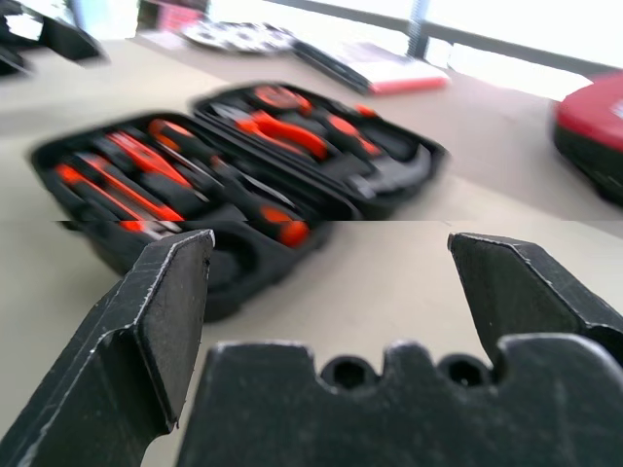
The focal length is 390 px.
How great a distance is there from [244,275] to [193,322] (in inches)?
5.91

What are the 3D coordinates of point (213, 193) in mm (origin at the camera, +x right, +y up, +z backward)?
(-70, 27, -293)

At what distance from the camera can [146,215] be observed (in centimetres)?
25.7

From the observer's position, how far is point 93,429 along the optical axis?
5.6 cm

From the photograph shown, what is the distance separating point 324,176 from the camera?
311mm

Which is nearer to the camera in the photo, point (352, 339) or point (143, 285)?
point (143, 285)

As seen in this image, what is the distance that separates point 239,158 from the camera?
335 millimetres

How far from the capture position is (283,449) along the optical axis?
0.040 m

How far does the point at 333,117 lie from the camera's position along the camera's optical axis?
16.06 inches

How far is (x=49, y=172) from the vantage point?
0.284m

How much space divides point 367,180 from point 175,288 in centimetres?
26.7

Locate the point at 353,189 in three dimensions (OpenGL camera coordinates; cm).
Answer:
(3.9, 3.1, -31.0)

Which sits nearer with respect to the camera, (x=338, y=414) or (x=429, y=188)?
(x=338, y=414)

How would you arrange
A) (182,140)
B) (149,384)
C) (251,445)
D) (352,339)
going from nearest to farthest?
(251,445) → (149,384) → (352,339) → (182,140)

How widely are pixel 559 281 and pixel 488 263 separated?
0.021 m

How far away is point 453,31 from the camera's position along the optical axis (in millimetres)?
808

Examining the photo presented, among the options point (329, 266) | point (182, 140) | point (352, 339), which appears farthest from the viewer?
point (182, 140)

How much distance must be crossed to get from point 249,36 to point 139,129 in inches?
18.72

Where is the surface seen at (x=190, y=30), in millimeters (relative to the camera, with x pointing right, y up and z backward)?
(-225, 385, -748)

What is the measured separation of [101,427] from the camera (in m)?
0.057

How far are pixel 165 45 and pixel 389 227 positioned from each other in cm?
60.3

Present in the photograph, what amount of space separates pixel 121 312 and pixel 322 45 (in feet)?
2.365

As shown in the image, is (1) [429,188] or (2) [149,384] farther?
(1) [429,188]
